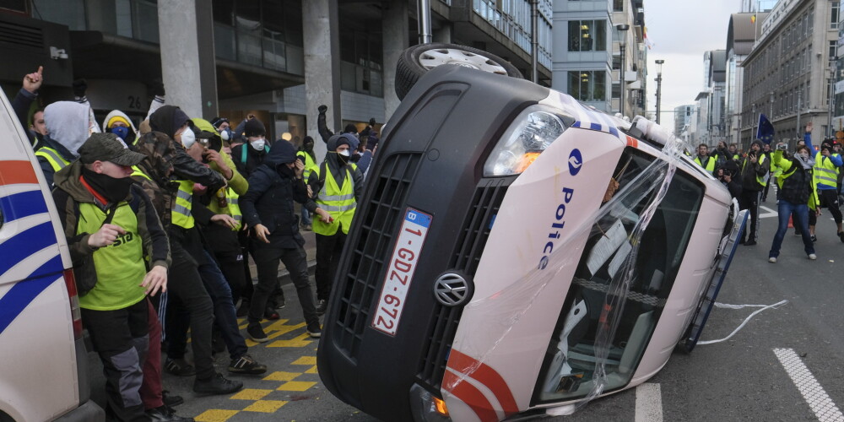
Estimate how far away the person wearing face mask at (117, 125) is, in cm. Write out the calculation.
Endpoints: (104, 118), (137, 137)
Real size ≈ 29.0 cm
Size in pixels = sqrt((137 - 104)^2 + (137 - 118)^2) = 38 px
Focal length ≈ 660 px
Distance = focal length * real size / size in pixels = 660 * 29.0 / 38 = 503.7 cm
